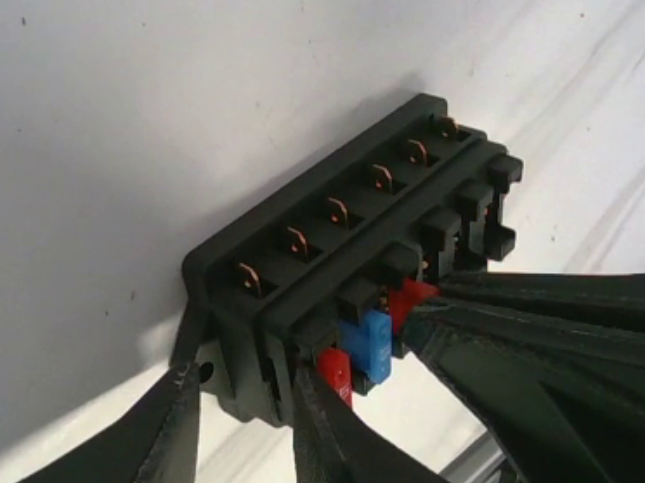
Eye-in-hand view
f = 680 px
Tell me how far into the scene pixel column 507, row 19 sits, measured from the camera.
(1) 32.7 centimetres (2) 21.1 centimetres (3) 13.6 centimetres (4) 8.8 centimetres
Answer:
(2)
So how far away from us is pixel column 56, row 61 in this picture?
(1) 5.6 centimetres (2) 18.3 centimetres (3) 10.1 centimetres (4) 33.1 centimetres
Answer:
(3)
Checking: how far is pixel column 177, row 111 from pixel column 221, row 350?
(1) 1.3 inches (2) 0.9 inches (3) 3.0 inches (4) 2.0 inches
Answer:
(4)
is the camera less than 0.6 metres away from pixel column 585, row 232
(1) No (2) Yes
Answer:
(2)
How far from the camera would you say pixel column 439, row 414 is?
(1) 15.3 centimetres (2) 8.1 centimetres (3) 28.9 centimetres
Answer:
(3)
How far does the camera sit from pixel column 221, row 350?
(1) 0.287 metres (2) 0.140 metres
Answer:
(2)
